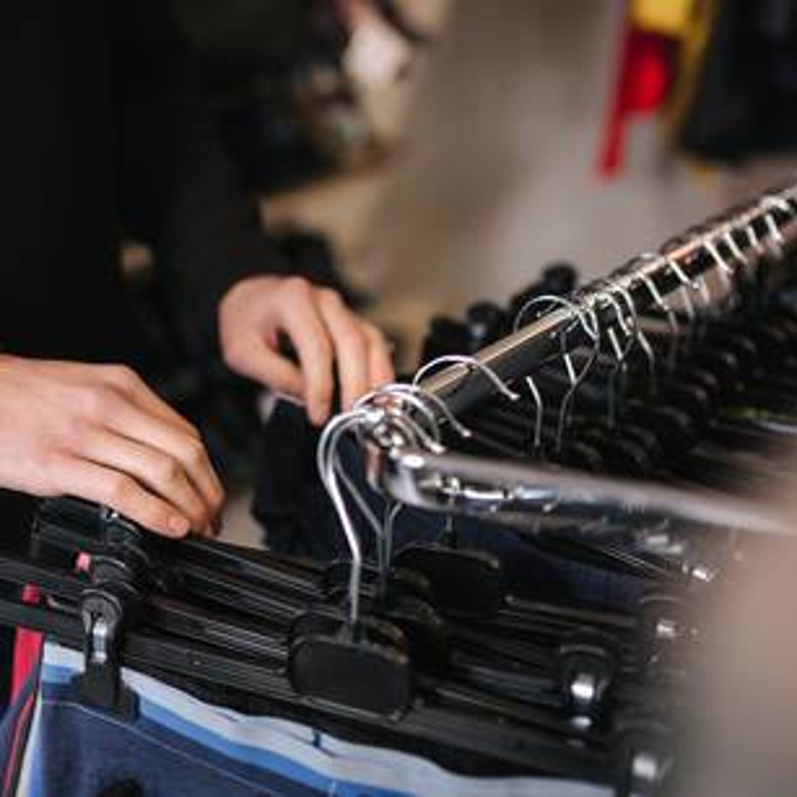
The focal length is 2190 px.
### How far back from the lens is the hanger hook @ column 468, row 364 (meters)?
1.32

